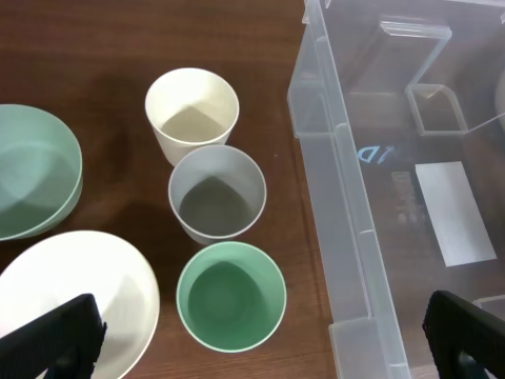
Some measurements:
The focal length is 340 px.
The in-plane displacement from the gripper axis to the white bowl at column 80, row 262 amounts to 158 millimeters left and 108 millimeters down.
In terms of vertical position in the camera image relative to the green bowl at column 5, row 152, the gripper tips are further down.
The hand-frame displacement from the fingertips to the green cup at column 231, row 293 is 33 millimeters left, 153 millimeters down and 173 millimeters forward.
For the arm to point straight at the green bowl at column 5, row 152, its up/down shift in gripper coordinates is 35 millimeters down.
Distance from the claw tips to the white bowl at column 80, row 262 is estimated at 249 millimeters.
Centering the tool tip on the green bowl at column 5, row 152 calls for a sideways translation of 247 millimeters left.
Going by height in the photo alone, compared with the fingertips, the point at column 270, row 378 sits lower.
